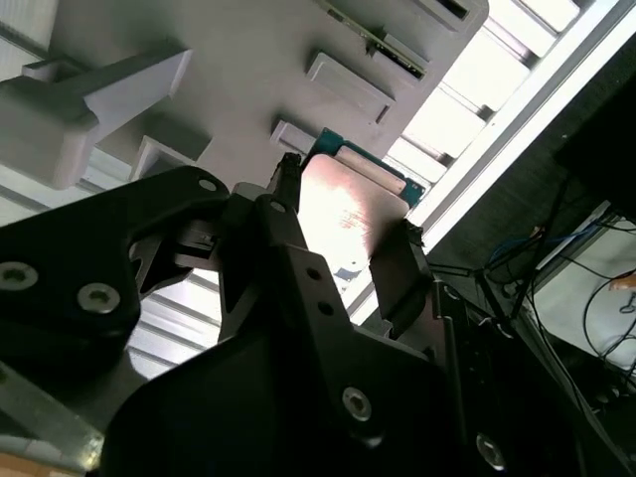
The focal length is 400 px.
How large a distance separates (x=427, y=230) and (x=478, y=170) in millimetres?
59

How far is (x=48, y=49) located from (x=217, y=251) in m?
0.235

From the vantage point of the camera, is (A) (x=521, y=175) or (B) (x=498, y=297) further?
(B) (x=498, y=297)

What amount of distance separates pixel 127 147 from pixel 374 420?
0.900 ft

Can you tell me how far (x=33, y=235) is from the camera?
0.224 feet

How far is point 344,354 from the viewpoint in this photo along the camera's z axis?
71mm

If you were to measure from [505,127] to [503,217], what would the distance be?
110.9 centimetres

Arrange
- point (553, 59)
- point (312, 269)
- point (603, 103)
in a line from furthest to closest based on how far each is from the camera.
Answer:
point (603, 103)
point (553, 59)
point (312, 269)

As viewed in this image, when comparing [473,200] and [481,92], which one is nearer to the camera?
[481,92]

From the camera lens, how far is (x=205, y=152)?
0.904 ft

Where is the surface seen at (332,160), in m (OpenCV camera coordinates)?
(0.006, -0.026, 0.135)

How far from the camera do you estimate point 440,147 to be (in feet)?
0.914

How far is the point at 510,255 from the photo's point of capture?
1197 mm

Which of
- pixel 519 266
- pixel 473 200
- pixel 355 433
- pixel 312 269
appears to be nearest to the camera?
pixel 355 433

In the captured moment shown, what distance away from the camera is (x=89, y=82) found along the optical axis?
0.488 feet

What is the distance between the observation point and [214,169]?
11.11 inches

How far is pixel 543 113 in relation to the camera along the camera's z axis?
0.263 meters

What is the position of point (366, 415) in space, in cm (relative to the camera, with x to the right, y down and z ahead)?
(0.8, 2.8, 6.1)

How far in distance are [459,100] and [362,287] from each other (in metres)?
0.171

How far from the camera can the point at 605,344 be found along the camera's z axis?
1381mm

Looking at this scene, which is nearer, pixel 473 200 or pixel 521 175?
pixel 473 200

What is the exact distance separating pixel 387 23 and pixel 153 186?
19.4cm

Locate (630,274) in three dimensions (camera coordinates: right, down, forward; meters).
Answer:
(0.965, 0.117, 1.196)
